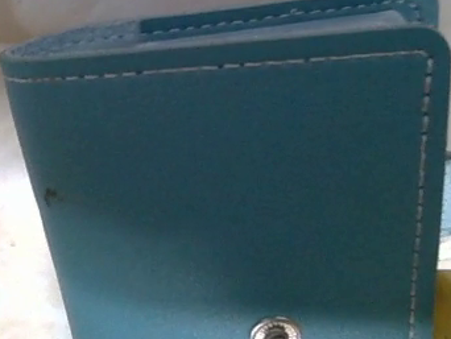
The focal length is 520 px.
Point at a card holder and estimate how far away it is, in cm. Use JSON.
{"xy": [235, 165], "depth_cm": 7.9}
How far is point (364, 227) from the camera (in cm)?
8.0
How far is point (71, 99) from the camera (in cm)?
8.0
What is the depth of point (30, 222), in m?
0.114
